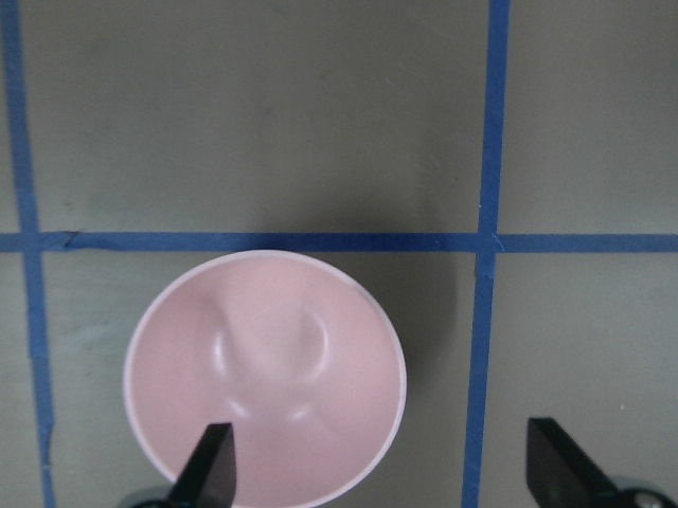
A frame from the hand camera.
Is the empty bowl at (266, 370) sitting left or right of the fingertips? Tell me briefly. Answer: My answer: left.
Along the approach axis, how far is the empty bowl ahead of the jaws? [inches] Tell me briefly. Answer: Roughly 3.9 inches ahead of the tips.
